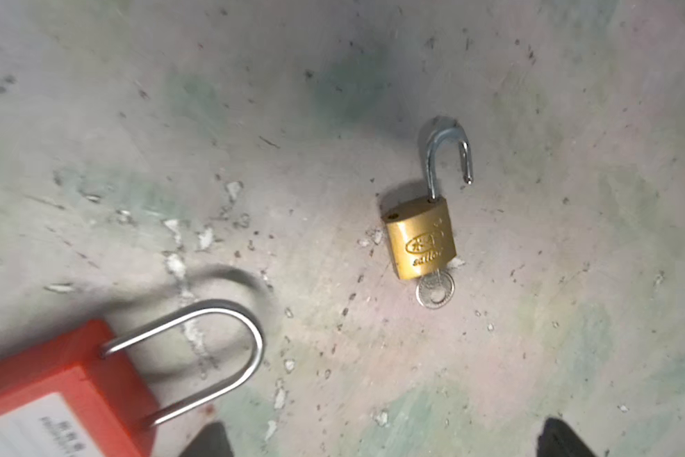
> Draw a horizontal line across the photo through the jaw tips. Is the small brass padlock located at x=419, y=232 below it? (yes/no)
no
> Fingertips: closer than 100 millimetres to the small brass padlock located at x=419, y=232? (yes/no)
yes
